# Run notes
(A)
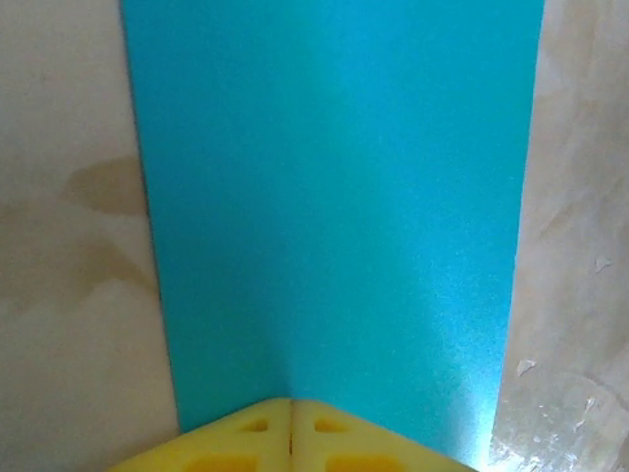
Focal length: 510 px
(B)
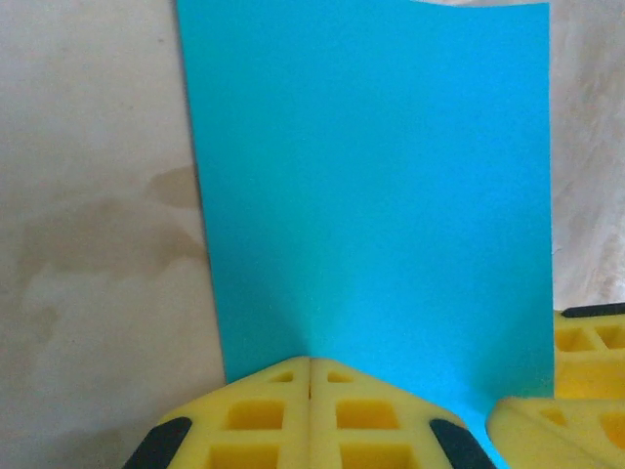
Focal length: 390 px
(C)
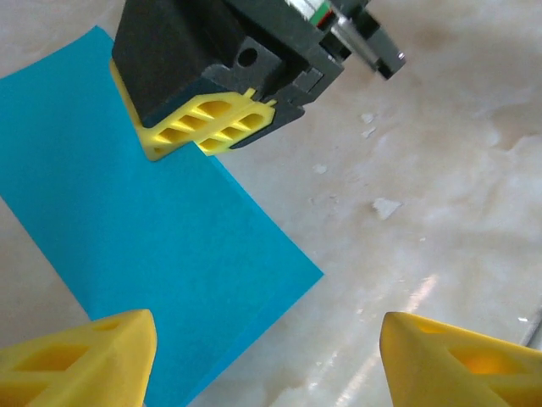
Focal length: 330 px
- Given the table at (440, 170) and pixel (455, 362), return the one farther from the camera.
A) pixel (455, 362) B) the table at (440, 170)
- B
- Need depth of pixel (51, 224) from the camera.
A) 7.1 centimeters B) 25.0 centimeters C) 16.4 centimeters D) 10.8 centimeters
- C
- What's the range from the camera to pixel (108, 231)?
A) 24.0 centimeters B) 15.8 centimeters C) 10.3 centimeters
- B
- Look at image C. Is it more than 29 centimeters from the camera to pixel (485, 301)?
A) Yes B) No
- B
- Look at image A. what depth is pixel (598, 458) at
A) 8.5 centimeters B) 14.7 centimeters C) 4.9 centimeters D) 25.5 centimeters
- D
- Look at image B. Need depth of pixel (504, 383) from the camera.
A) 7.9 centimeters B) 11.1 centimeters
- B
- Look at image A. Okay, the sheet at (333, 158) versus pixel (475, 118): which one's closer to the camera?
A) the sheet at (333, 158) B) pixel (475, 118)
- A
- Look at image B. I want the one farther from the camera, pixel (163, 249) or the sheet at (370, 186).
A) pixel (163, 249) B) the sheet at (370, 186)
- B
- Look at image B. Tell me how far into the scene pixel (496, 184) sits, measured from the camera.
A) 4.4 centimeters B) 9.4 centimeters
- B
